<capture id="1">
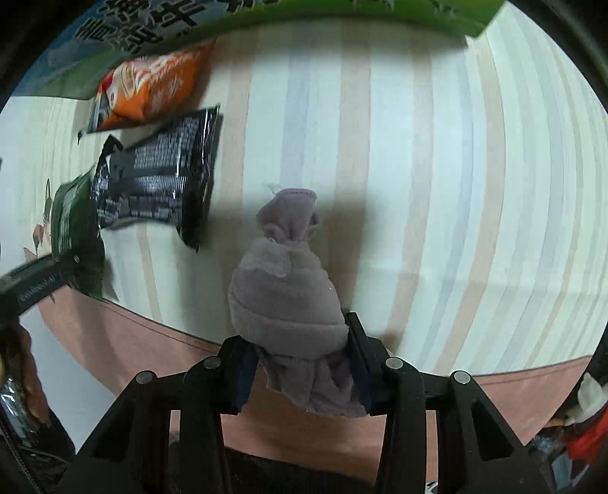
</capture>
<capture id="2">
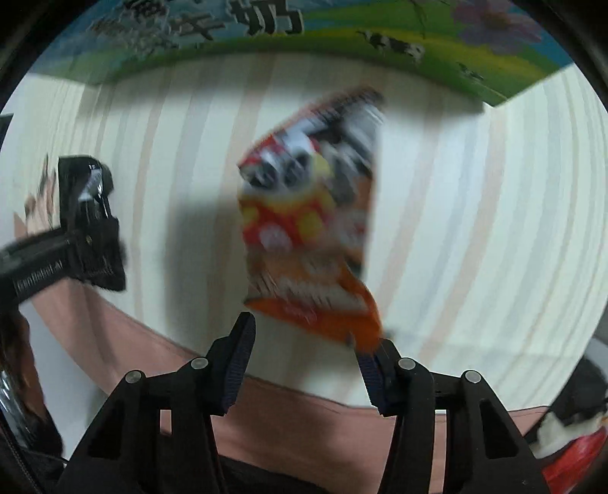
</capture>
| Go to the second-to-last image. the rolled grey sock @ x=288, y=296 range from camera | 90 millimeters |
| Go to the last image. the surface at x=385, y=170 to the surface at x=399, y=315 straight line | 63 millimeters |
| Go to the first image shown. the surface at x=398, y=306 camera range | 113 millimeters |
